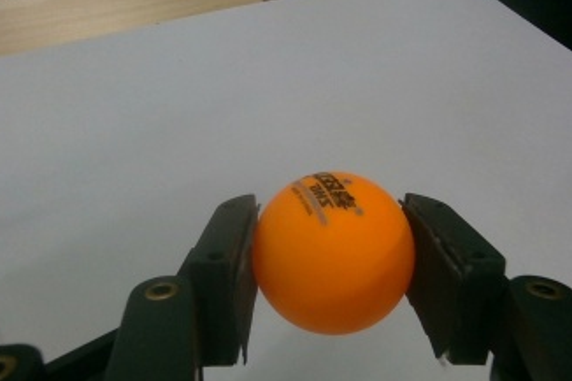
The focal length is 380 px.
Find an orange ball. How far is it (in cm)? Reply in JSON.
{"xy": [332, 248], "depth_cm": 6.8}
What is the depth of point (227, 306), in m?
0.071
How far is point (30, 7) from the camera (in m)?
0.302
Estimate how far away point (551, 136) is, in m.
0.330
